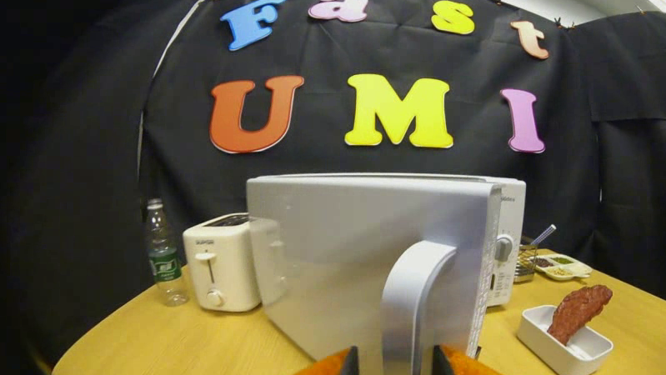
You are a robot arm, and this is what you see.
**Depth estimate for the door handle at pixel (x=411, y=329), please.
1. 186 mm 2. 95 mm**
2. 95 mm

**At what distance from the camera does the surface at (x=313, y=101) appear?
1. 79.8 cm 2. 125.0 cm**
1. 79.8 cm

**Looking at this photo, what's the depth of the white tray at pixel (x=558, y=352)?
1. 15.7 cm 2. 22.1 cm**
1. 15.7 cm

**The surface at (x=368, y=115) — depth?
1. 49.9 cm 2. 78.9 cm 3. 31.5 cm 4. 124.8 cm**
2. 78.9 cm

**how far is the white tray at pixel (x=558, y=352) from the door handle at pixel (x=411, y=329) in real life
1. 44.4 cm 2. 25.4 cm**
2. 25.4 cm

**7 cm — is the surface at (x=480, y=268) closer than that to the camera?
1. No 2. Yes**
1. No

